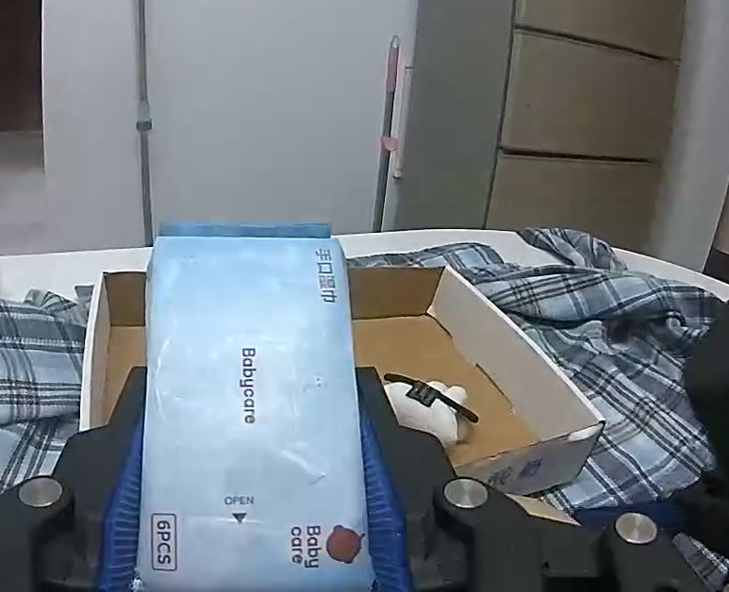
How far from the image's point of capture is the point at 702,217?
62.84 inches

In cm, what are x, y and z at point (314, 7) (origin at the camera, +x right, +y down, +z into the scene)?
(-10.5, -71.8, 131.7)

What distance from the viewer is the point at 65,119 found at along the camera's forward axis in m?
1.219

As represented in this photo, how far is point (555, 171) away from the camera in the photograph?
3.905 ft

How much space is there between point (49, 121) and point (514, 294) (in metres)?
1.225

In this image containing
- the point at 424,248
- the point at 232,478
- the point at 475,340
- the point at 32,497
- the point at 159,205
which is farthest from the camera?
the point at 159,205

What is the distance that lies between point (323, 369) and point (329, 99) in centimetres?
143.7

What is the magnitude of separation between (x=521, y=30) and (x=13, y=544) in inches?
45.74

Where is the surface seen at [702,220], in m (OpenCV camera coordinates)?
(1.083, -0.202, 1.604)

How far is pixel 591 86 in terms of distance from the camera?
1.127m

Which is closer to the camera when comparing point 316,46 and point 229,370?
point 229,370

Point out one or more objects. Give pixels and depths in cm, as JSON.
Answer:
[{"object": "box", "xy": [528, 388], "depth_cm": 33.2}]

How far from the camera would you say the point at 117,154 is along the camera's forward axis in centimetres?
130.7

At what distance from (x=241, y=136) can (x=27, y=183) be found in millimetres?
1929

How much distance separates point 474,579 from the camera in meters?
0.066

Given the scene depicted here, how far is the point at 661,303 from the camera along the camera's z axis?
0.409m

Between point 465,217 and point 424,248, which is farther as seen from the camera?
point 465,217

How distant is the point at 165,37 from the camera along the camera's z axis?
4.006ft
